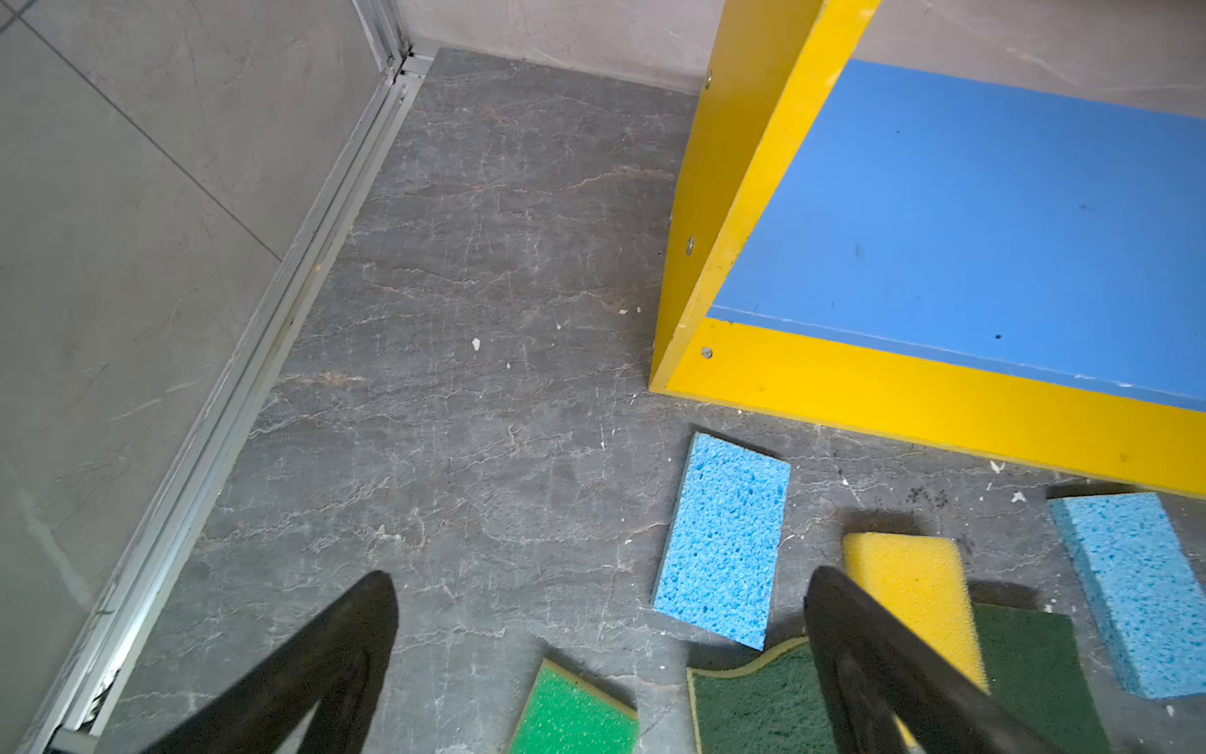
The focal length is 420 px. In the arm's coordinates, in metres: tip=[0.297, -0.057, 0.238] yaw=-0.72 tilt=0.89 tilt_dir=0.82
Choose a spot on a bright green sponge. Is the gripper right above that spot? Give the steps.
Bright green sponge: at (571, 721)
Going straight down, the gripper lands at: (587, 573)
Gap right in the picture ≈ -0.009 m
Gap up in the picture ≈ -0.076 m
Picture right, in the arm's axes = (cos(yaw), sin(yaw)) = (cos(-0.72), sin(-0.72)) = (0.752, -0.659)
Picture up, in the arm's axes = (-sin(yaw), cos(yaw)) = (0.659, 0.752)
Move = gap right × picture right + gap up × picture up = -0.009 × (0.752, -0.659) + (-0.076) × (0.659, 0.752) = (-0.057, -0.051) m
New position = tip + move = (0.297, -0.057) + (-0.057, -0.051) = (0.240, -0.108) m
Distance to move = √((-0.057)² + (-0.051)²) = 0.076 m
Lined up (within 0.02 m)? 0.076 ≥ 0.02, so no
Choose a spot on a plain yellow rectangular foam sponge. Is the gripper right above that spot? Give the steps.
Plain yellow rectangular foam sponge: at (906, 569)
Going straight down, the gripper lands at: (587, 573)
Gap right in the picture ≈ 0.218 m
Gap up in the picture ≈ 0.000 m
Picture right, in the arm's axes = (cos(yaw), sin(yaw)) = (cos(-0.72), sin(-0.72)) = (0.752, -0.659)
Picture up, in the arm's axes = (-sin(yaw), cos(yaw)) = (0.659, 0.752)
Move = gap right × picture right + gap up × picture up = 0.218 × (0.752, -0.659) + 0.000 × (0.659, 0.752) = (0.164, -0.144) m
New position = tip + move = (0.297, -0.057) + (0.164, -0.144) = (0.461, -0.201) m
Distance to move = √(0.164² + (-0.144)²) = 0.218 m
Lined up (within 0.02 m)? 0.218 ≥ 0.02, so no
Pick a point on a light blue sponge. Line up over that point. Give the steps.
Light blue sponge: at (722, 543)
Going straight down, the gripper lands at: (587, 573)
Gap right in the picture ≈ 0.097 m
Gap up in the picture ≈ 0.017 m
Picture right, in the arm's axes = (cos(yaw), sin(yaw)) = (cos(-0.72), sin(-0.72)) = (0.752, -0.659)
Picture up, in the arm's axes = (-sin(yaw), cos(yaw)) = (0.659, 0.752)
Move = gap right × picture right + gap up × picture up = 0.097 × (0.752, -0.659) + 0.017 × (0.659, 0.752) = (0.084, -0.051) m
New position = tip + move = (0.297, -0.057) + (0.084, -0.051) = (0.381, -0.108) m
Distance to move = √(0.084² + (-0.051)²) = 0.098 m
Lined up before the move (within 0.02 m)? 0.098 ≥ 0.02, so no
